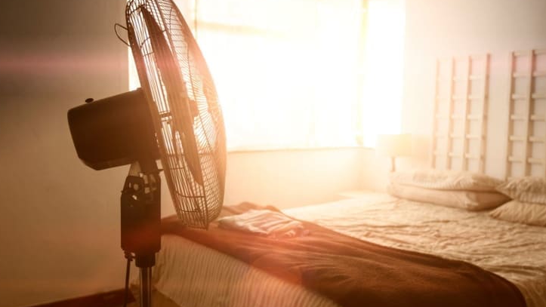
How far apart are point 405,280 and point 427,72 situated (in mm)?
2593

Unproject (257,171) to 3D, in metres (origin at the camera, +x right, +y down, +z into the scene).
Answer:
(-0.12, 0.14, 3.73)

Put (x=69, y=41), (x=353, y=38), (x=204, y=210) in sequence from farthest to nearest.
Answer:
(x=353, y=38)
(x=69, y=41)
(x=204, y=210)

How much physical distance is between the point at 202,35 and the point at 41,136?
1.31m

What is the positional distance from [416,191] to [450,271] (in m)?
1.62

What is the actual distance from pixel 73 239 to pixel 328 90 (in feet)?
8.01

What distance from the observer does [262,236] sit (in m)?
2.04

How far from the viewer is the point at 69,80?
282cm

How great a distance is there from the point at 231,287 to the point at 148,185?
34.3 inches

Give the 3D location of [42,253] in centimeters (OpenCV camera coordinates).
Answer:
(-133, 58, 281)

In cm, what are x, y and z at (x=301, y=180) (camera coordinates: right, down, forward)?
(25, 24, 403)

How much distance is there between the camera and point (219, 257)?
1925 millimetres

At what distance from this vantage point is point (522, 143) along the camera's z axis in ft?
9.98

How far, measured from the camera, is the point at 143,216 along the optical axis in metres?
1.07

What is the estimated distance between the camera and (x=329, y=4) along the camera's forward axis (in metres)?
4.19

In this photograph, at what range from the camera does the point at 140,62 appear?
0.98 metres

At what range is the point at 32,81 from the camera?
8.94ft

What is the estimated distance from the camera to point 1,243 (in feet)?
8.86

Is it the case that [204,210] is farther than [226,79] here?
No

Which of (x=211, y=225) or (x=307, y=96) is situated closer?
(x=211, y=225)

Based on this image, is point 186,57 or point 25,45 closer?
point 186,57

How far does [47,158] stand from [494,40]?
302cm

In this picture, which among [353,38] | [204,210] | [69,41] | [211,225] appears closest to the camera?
[204,210]
